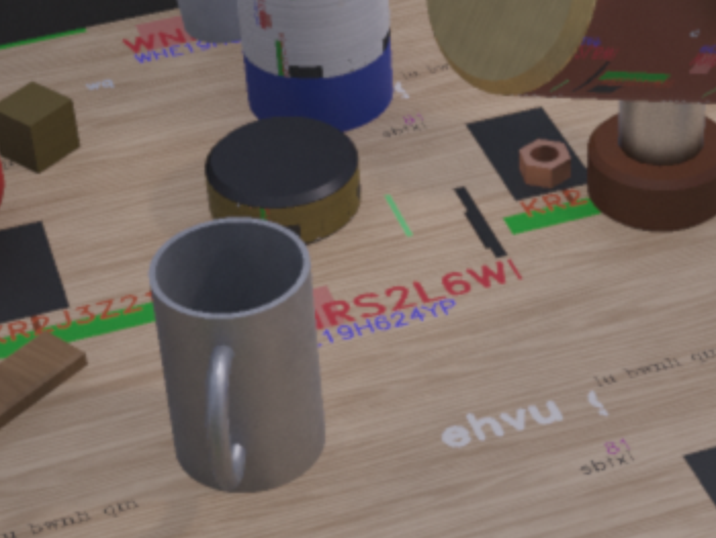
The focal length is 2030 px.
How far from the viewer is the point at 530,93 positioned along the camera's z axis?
562 millimetres

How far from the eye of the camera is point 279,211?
1.08 metres

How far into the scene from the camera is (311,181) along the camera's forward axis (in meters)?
1.09

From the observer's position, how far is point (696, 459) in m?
0.96

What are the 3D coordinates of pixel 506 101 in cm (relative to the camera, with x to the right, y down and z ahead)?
(8.8, -10.0, 120.6)

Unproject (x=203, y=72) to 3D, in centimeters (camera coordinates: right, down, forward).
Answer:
(-9.5, -12.1, 124.9)

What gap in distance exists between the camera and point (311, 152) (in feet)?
3.65

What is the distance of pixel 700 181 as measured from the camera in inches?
42.43

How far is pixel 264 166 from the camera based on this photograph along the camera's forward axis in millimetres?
1106

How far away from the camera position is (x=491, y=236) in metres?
1.10

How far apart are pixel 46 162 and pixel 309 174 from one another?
0.566ft
